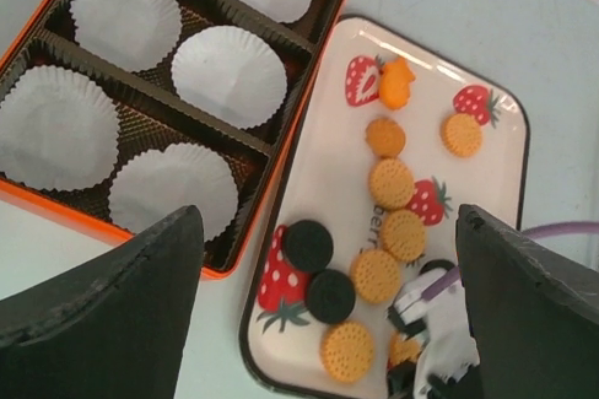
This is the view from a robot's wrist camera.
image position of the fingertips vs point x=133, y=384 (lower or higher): higher
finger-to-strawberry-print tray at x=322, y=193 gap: 33 cm
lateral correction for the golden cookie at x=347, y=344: right
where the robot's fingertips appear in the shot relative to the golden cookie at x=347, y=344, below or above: above
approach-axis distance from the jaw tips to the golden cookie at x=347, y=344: 8 cm
